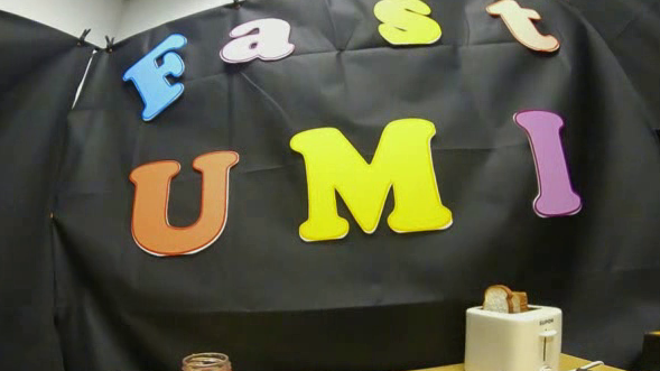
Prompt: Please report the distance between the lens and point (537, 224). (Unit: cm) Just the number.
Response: 73.7

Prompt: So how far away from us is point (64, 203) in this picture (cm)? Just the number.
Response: 80.6

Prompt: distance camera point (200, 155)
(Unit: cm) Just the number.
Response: 85.8

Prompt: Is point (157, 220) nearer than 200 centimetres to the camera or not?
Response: Yes.

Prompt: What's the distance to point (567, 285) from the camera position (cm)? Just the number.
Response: 69.4

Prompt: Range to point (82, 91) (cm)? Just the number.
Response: 97.1

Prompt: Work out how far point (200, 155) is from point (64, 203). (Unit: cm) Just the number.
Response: 43.0

